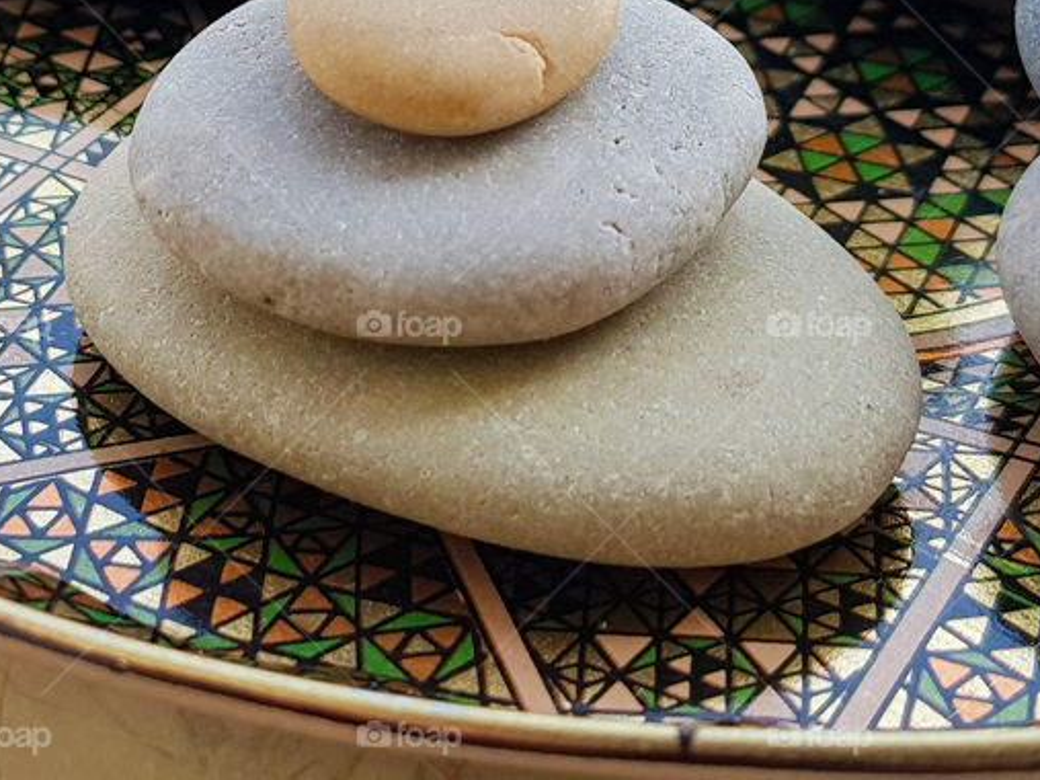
Input: What would the beige oval stone at (x=556, y=415) measure tip to tip (cm)? Number only.
Output: 6.5
Input: The gray pebble at (x=446, y=198): how long (cm)? Number only.
Output: 4.8
Input: What's the range from the camera to the beige oval stone at (x=556, y=415) (cm)? Number only.
Output: 22.7
